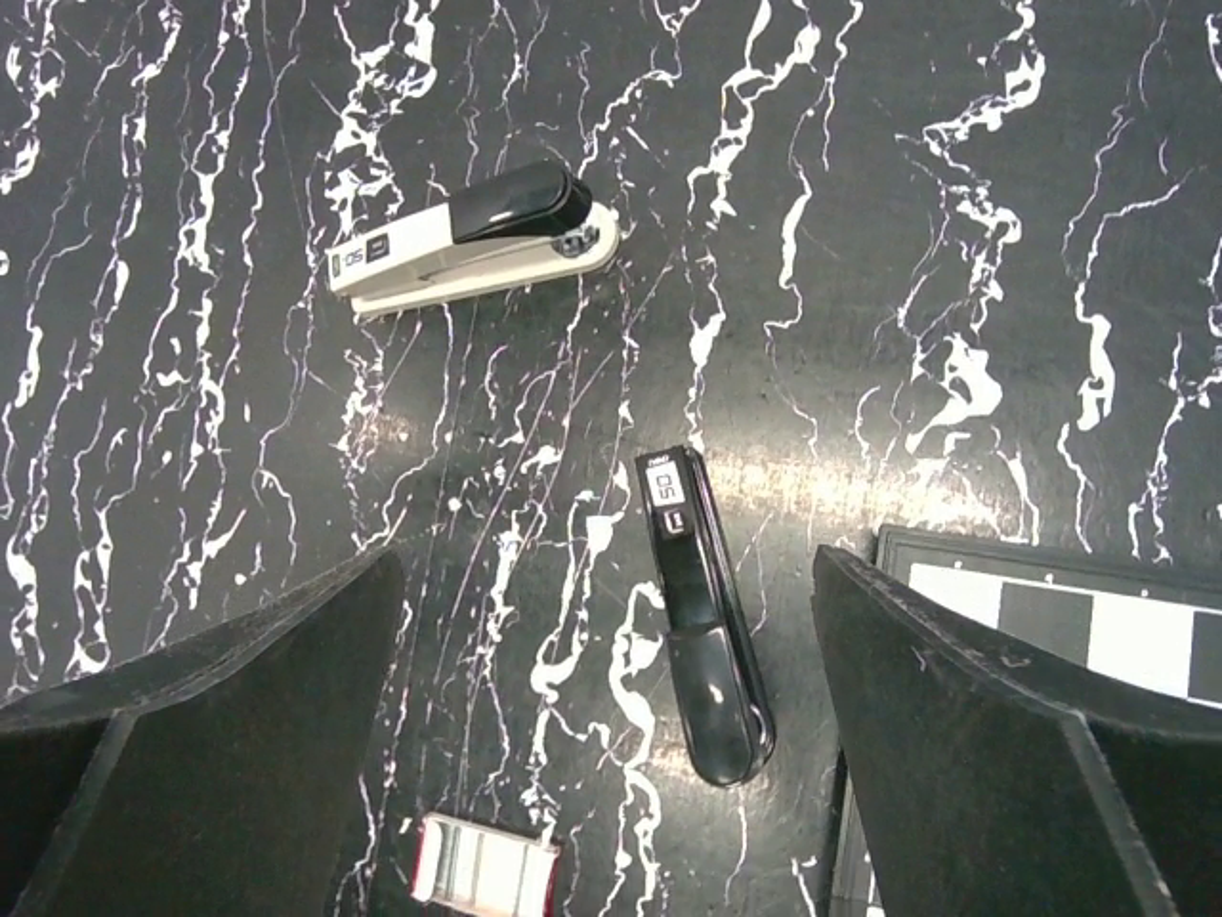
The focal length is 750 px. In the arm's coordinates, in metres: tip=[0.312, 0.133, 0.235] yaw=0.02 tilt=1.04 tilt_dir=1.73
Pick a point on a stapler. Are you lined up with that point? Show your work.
Stapler: pixel (520, 228)
Spot straight below the gripper: (707, 575)
Gap right in the image ≈ -0.082 m
Gap up in the image ≈ 0.161 m
Image right, in the arm's axes = (cos(yaw), sin(yaw)) = (cos(0.02), sin(0.02)) = (1.000, 0.020)
Image up, in the arm's axes = (-sin(yaw), cos(yaw)) = (-0.020, 1.000)
Move = gap right * image right + gap up * image up = -0.082 * (1.000, 0.020) + 0.161 * (-0.020, 1.000) = (-0.085, 0.159) m
New position = tip + move = (0.312, 0.133) + (-0.085, 0.159) = (0.227, 0.292) m
Length of the move = sqrt((-0.085)^2 + 0.159^2) = 0.180 m
Lined up (within 0.02 m)? 0.180 >= 0.02, so no
